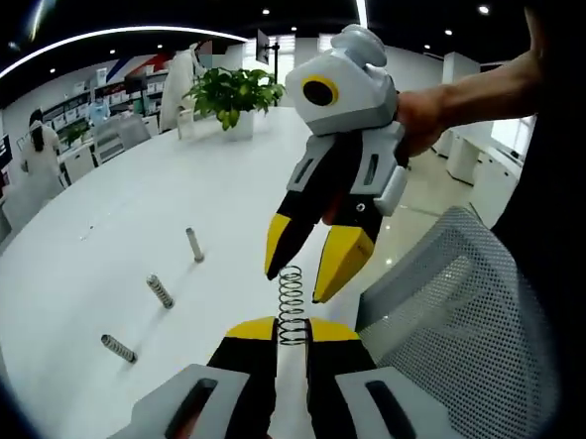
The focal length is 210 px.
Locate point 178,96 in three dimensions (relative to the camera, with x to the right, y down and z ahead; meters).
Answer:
(-0.769, -0.831, 1.084)

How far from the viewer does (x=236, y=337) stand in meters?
0.079

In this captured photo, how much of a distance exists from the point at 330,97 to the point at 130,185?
2.108 feet

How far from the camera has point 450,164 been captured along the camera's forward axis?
2.778 meters

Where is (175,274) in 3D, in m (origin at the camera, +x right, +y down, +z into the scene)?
(-0.174, 0.081, 0.267)

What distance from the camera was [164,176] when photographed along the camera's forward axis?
534 millimetres

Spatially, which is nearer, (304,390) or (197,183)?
(304,390)

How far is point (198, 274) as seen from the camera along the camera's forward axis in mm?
272

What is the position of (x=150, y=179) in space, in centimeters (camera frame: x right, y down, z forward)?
(-43.2, -12.1, 52.1)

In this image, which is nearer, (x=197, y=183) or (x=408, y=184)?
(x=197, y=183)

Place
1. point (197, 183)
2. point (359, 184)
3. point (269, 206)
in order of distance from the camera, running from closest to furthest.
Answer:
point (359, 184) < point (269, 206) < point (197, 183)

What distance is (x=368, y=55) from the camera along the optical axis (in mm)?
109

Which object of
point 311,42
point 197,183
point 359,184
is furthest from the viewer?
point 311,42

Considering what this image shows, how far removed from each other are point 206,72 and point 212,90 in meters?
0.126

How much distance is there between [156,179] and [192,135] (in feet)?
1.557

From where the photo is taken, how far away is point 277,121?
115.7cm

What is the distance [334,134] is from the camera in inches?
6.48

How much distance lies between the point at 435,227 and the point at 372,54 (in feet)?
0.566

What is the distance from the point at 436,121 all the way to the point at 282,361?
0.293m

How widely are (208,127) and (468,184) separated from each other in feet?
12.767

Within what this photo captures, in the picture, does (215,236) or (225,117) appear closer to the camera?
(215,236)

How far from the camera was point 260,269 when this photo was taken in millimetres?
289

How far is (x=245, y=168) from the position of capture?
56.3 centimetres
